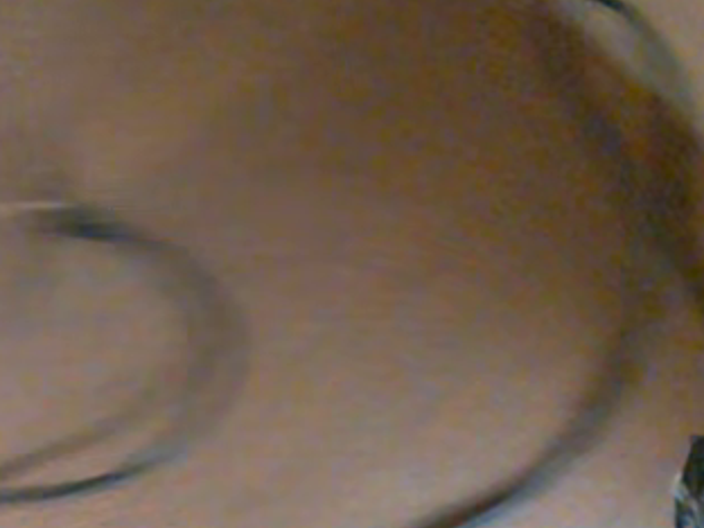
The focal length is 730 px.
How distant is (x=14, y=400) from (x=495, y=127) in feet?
0.83

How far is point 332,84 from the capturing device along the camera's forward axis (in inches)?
14.12

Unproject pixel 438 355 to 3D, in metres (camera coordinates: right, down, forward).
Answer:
(0.038, 0.039, 0.326)

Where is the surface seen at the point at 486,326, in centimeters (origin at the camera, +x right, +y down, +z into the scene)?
(5.9, 2.7, 33.0)

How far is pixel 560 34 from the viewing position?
0.37 m

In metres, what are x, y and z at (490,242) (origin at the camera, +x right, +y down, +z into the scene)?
(0.063, -0.010, 0.340)

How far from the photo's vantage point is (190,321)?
327mm

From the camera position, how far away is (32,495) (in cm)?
30.7

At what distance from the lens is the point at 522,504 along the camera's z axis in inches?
12.28

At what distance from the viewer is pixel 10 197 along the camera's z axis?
340 millimetres

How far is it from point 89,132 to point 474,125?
188mm

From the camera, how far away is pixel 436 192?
0.34m

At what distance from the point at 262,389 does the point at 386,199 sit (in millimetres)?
103

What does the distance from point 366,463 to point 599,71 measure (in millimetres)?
221

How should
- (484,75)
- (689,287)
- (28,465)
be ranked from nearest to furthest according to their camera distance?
1. (28,465)
2. (689,287)
3. (484,75)

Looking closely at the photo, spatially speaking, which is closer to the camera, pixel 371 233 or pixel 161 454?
pixel 161 454

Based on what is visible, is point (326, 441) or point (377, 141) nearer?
point (326, 441)

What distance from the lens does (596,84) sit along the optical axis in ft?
1.19

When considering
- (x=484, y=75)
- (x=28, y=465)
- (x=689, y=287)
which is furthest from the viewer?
(x=484, y=75)

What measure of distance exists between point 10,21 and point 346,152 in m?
0.19

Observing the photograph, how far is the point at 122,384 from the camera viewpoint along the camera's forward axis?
31.9 centimetres

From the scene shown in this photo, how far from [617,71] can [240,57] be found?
0.620 ft
